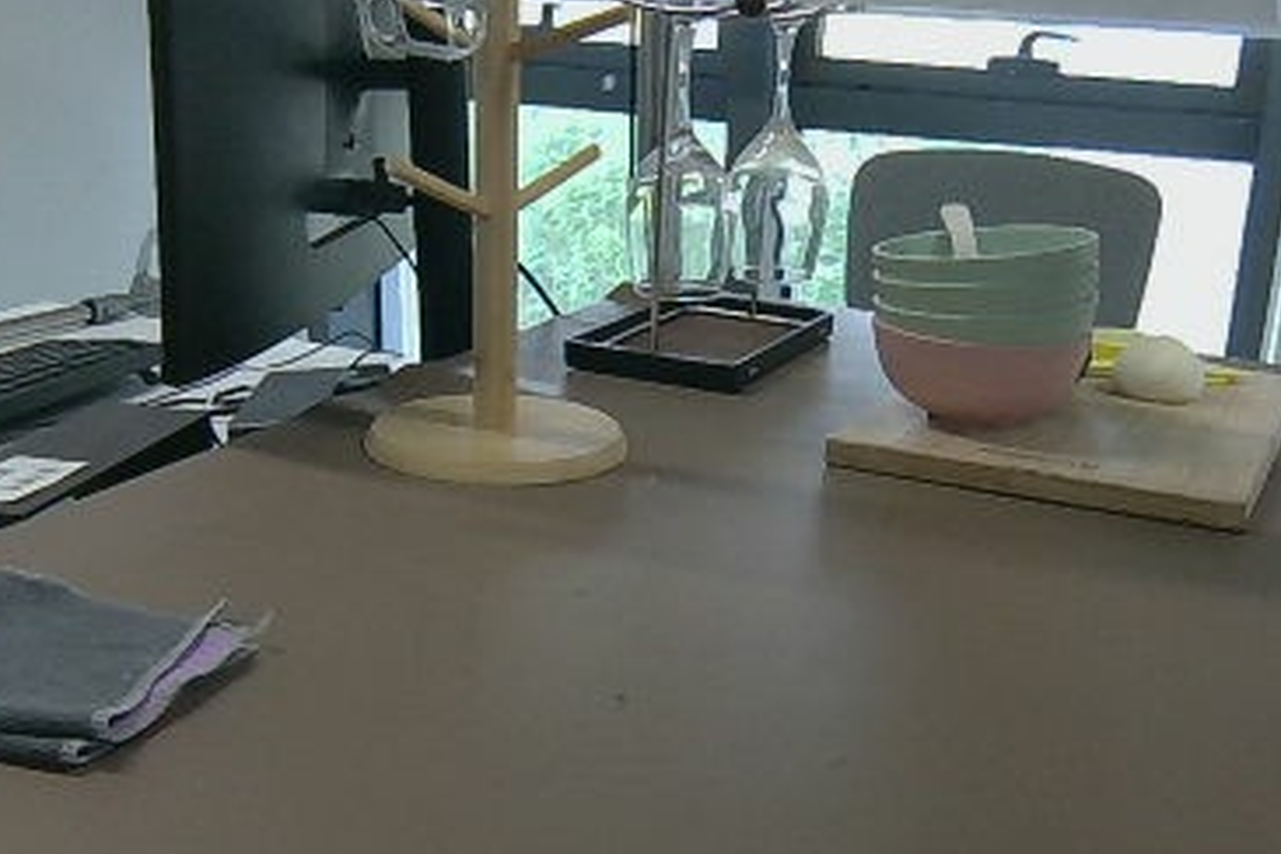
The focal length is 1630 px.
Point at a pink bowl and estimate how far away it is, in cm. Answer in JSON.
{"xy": [971, 383], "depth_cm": 92.9}
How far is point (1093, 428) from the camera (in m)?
0.974
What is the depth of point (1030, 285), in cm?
91.0
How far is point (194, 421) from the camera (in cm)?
104.3
